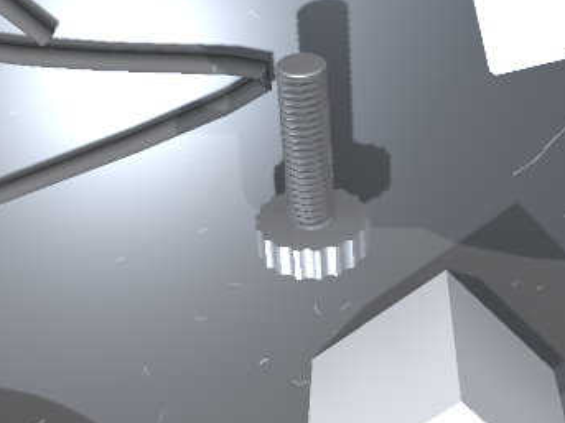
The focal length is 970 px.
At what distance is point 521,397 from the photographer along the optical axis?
25.7 cm

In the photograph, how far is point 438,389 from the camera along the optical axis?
23.7 centimetres

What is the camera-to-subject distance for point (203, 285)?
10.95 inches

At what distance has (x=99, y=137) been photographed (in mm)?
252

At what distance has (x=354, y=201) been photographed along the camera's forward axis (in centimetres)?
24.8

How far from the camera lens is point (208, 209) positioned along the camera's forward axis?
0.863 ft

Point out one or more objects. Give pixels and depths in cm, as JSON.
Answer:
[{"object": "bolt", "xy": [310, 208], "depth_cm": 23.7}]
